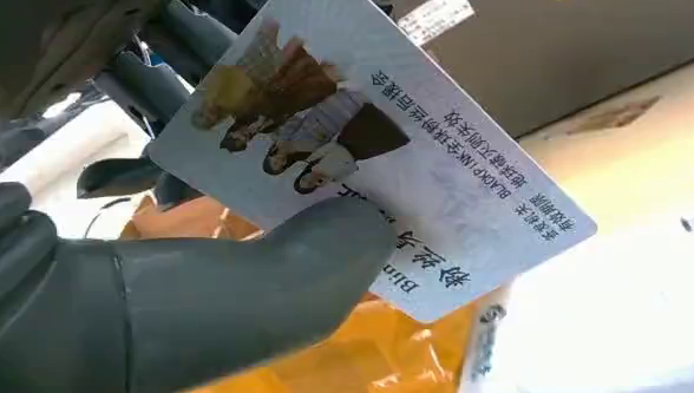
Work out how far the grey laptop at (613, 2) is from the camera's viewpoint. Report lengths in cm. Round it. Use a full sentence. The grey laptop at (613, 2) appears at a camera distance of 37 centimeters.
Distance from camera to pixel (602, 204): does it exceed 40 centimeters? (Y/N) N
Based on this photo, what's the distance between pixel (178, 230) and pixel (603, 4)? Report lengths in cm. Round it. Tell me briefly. Straight-line distance, pixel (178, 230) to pixel (603, 4): 35 centimeters.
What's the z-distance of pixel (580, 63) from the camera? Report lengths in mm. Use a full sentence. Along the camera's viewing axis, pixel (580, 63) is 398 millimeters out.
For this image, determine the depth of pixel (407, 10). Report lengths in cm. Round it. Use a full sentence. From the viewpoint of this photo, pixel (407, 10) is 39 centimeters away.
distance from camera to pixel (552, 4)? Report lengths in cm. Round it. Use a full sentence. From where the picture was taken, pixel (552, 4) is about 38 centimeters away.
